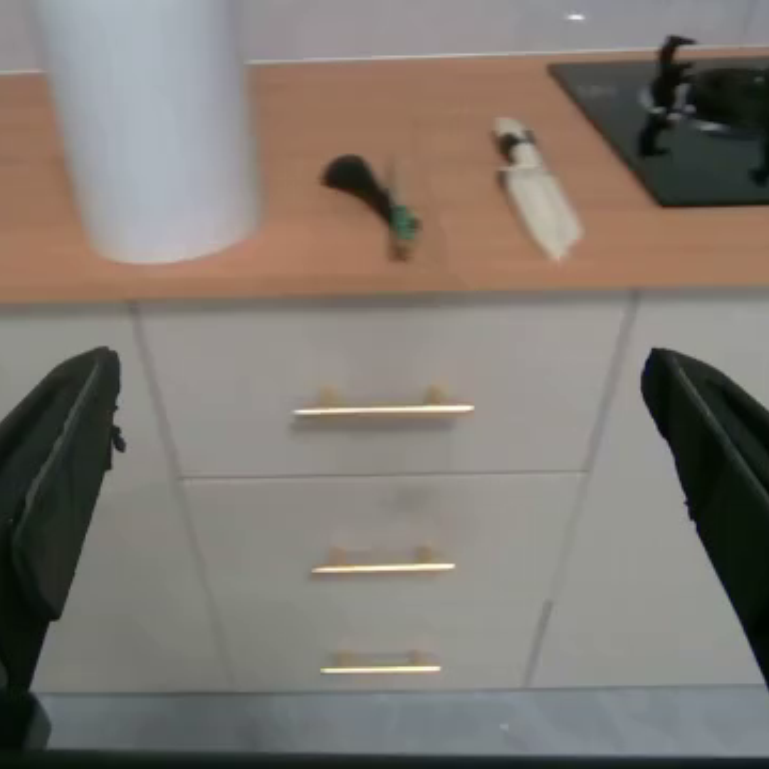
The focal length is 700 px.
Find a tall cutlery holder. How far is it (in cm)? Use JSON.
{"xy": [146, 129], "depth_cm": 45.3}
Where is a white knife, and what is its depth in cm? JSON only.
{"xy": [535, 193], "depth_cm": 56.9}
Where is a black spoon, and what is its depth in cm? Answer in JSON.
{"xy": [370, 193], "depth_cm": 57.3}
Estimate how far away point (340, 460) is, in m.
0.638
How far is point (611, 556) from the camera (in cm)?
73.8
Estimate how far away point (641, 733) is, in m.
0.935
